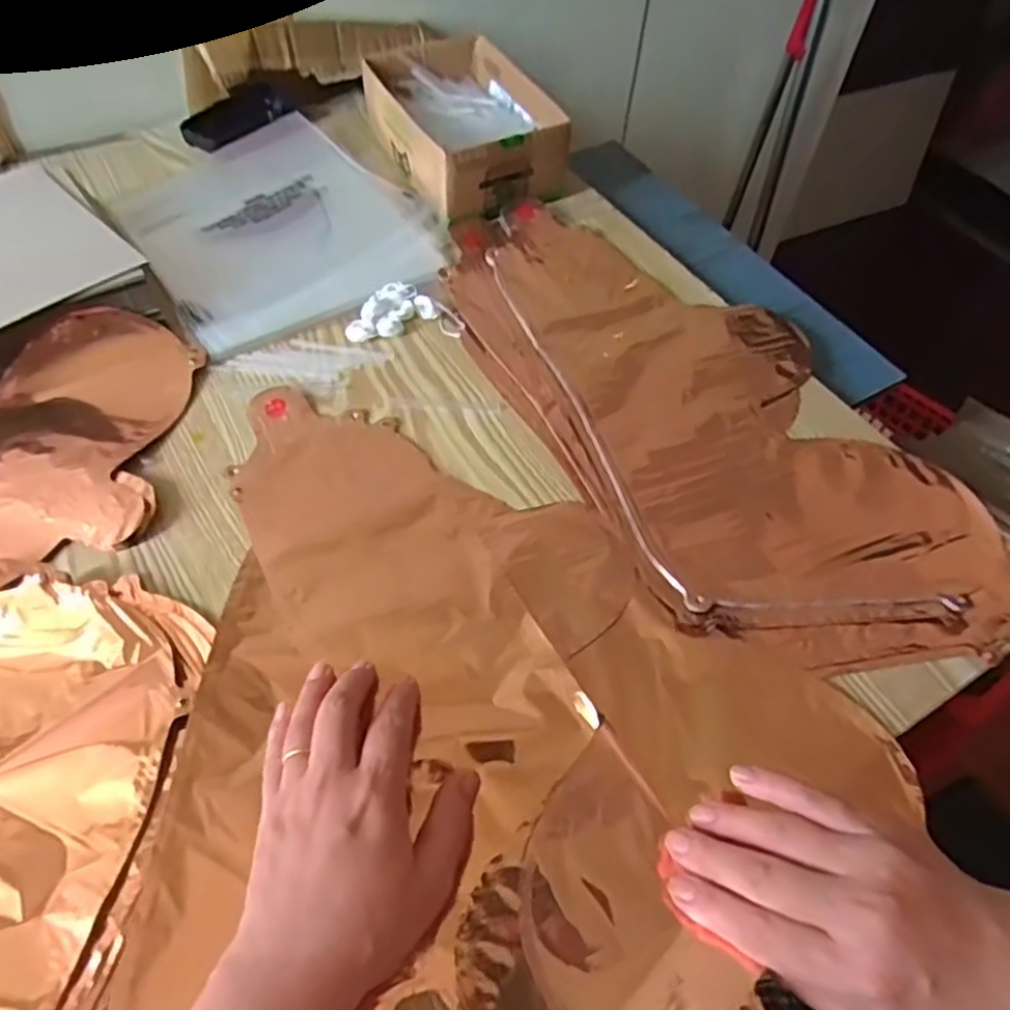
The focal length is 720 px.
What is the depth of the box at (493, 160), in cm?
67.9
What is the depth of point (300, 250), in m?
0.613
